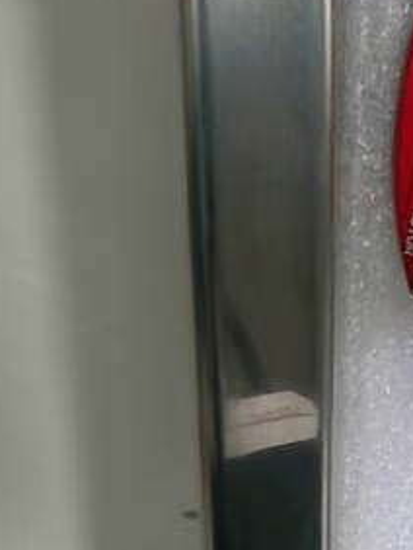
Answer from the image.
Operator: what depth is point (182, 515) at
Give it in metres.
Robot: About 0.116 meters from the camera.
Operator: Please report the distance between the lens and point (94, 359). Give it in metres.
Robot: The depth is 0.109 meters.
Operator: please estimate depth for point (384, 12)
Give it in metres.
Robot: It's 0.104 meters away.
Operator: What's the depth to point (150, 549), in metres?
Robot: Estimated at 0.116 meters.
